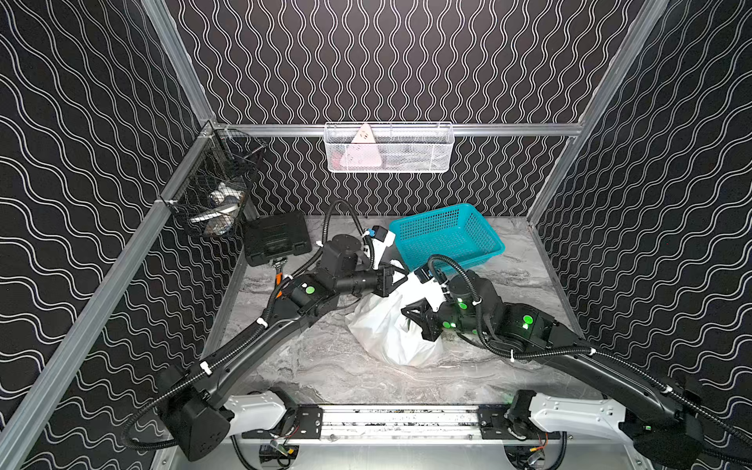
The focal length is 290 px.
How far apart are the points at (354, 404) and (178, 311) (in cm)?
54.8
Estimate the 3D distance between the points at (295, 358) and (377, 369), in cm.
24.4
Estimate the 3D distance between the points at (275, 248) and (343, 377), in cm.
52.8
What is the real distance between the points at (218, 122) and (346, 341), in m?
0.812
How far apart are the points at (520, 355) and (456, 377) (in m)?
0.416
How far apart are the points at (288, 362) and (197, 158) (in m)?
0.646
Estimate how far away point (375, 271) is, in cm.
61.4
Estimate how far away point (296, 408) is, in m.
0.681
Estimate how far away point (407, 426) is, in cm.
76.6
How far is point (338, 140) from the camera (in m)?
0.961
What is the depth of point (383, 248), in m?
0.626
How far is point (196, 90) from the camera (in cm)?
84.2
